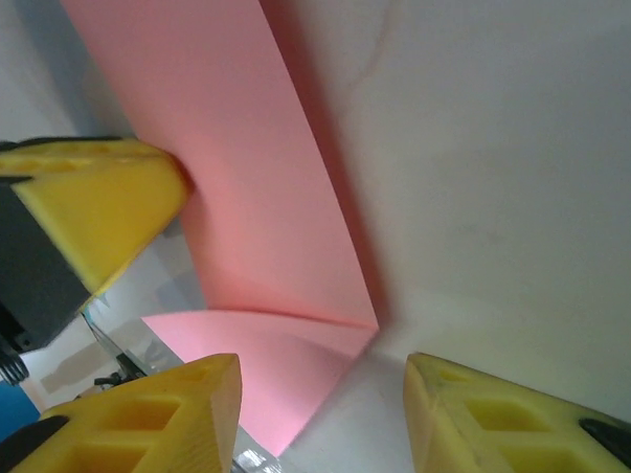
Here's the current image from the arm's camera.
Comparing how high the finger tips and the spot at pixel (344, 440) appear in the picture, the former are higher.
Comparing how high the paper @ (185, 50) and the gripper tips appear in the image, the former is higher.
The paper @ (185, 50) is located 8.4 centimeters from the end effector's fingertips.
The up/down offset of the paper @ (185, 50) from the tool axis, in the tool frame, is 6.6 centimeters up.
